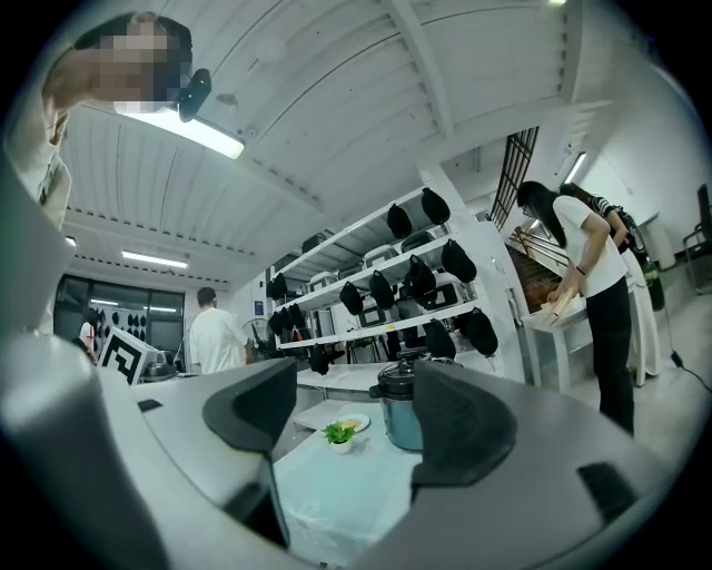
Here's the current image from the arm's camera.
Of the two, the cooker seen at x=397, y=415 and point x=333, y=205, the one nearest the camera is the cooker seen at x=397, y=415.
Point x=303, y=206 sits 213 centimeters from the camera.
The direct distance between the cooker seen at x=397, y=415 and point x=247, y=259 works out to 377 centimeters.
